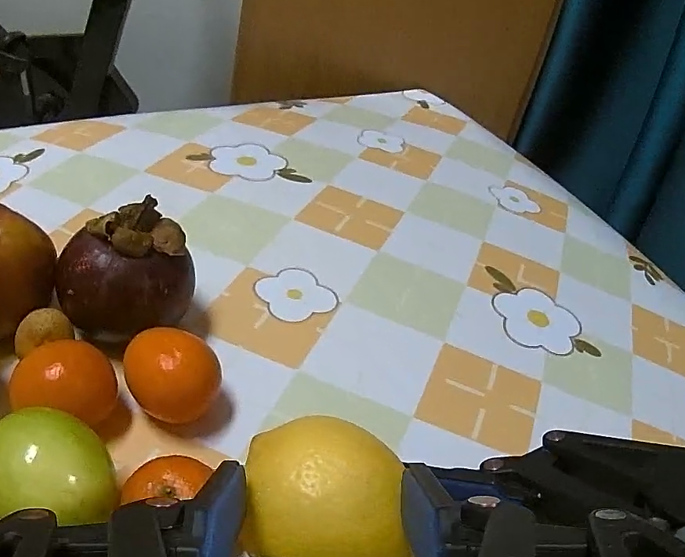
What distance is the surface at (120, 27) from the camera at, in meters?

~0.857 m.

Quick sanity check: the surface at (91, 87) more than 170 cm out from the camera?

No.

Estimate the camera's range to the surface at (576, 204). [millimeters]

~488 mm.

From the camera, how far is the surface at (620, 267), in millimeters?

~416 mm.

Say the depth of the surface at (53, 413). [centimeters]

~16.7 cm.

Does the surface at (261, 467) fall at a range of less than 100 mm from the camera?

No.

